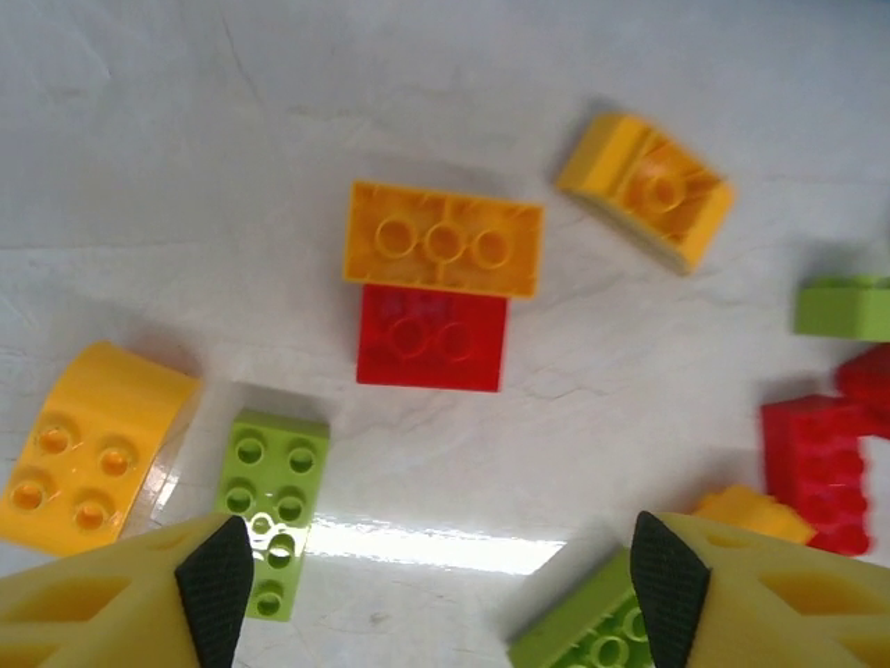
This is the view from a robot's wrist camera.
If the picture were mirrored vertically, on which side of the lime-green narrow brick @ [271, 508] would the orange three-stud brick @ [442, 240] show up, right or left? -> right
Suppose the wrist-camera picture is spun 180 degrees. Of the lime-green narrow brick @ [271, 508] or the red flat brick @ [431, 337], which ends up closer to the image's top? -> the lime-green narrow brick
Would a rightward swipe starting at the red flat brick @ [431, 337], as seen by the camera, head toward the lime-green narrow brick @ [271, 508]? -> no
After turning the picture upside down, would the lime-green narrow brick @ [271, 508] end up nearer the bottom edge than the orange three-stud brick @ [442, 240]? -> no
